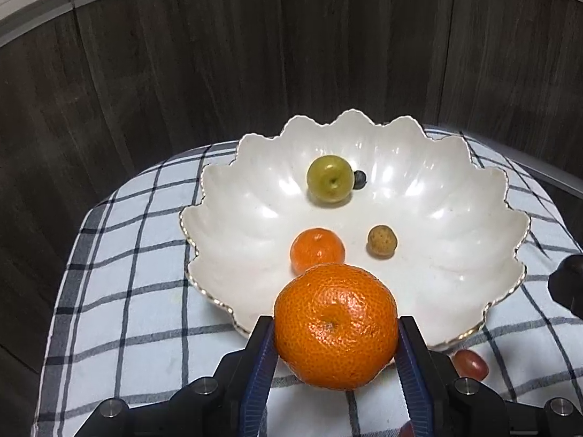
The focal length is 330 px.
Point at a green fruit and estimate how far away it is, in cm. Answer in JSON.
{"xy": [328, 175], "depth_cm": 31.4}
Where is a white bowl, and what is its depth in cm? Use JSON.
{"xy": [453, 264], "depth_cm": 28.1}
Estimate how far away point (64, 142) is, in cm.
36.0
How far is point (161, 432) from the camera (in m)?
0.060
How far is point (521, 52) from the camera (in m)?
0.409
